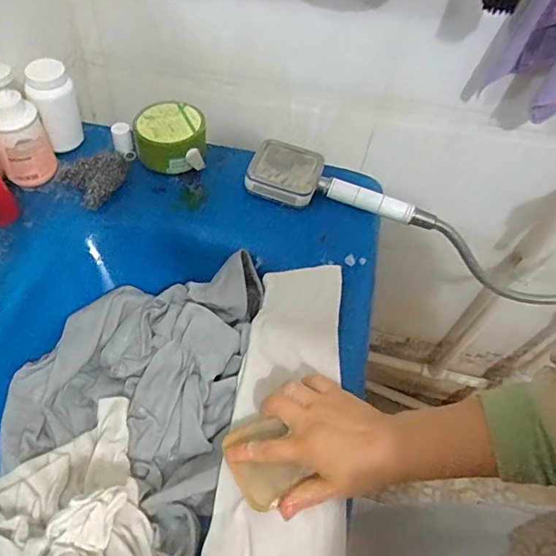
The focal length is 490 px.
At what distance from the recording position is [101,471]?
49.6cm

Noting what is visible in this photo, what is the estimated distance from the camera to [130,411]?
0.532m

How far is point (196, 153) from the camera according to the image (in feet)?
2.149

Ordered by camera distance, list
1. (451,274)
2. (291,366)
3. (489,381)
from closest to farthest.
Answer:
1. (291,366)
2. (451,274)
3. (489,381)

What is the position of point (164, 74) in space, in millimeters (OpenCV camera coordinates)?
(-183, -325, 753)

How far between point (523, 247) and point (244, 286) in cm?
54.8

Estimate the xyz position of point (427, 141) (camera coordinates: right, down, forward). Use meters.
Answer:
(0.222, -0.210, 0.781)

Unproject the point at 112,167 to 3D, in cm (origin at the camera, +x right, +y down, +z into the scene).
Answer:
(-22.9, -15.3, 64.6)

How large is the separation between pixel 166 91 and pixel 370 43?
1.059ft

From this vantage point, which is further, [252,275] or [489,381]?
[489,381]

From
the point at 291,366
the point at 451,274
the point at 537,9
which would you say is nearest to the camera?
the point at 291,366

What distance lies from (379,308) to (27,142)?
0.781 meters

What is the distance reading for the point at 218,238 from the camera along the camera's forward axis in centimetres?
66.0

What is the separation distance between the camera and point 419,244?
0.933 metres

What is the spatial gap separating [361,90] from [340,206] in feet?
0.640

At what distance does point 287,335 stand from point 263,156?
260 mm

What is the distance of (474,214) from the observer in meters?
0.878

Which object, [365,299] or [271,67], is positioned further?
[271,67]

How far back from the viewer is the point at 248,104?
780mm

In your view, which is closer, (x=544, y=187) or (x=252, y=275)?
(x=252, y=275)

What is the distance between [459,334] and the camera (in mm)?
1143

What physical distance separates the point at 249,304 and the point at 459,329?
2.257ft

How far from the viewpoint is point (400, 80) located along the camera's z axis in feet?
2.328
